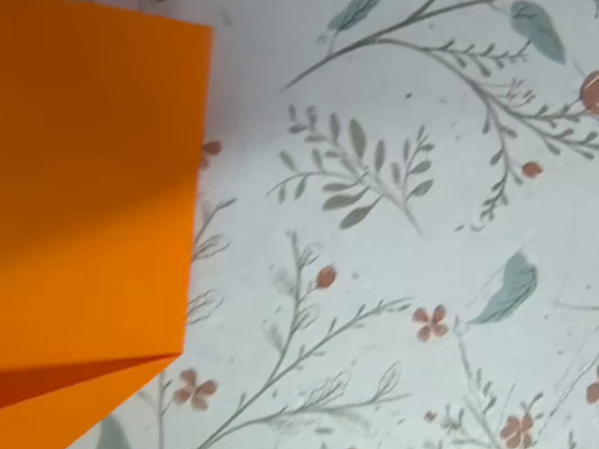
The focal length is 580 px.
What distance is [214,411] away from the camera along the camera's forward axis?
19.8 centimetres

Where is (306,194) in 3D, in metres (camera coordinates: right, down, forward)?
(0.003, -0.008, 0.191)

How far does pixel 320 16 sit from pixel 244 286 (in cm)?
8.3

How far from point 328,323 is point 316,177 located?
0.046 meters

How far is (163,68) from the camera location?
16.3cm

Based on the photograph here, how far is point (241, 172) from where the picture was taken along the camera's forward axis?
191 mm

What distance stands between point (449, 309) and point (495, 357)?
0.023 m

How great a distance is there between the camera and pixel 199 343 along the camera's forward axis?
19.6 centimetres

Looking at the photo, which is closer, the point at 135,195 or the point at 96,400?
the point at 135,195

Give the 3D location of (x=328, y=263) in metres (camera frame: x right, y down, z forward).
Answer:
(0.010, 0.013, 0.192)

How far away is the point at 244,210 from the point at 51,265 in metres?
0.058

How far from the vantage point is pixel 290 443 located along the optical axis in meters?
0.198

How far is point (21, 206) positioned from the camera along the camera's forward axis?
0.158 meters

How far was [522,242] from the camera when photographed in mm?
188

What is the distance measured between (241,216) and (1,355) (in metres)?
0.078

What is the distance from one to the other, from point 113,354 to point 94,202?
1.88 inches

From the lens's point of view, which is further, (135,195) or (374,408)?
(374,408)

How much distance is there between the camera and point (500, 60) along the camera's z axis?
0.604 feet

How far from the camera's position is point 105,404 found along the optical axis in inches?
7.68

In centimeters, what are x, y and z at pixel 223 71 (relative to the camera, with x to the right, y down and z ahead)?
(-2.3, -4.3, 18.9)
